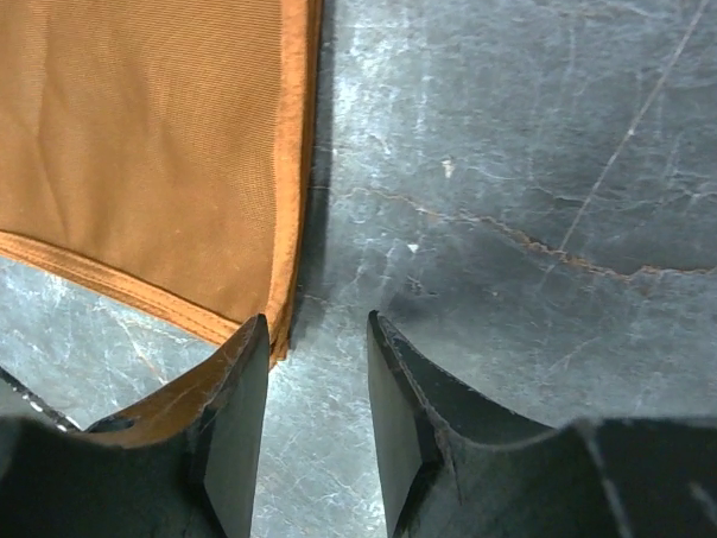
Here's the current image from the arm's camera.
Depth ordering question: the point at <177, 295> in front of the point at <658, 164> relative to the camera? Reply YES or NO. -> NO
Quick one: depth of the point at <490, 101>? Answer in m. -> 0.121
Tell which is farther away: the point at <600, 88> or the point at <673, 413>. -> point at <673, 413>
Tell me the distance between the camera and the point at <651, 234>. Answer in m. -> 0.119
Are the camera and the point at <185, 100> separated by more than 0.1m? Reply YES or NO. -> YES
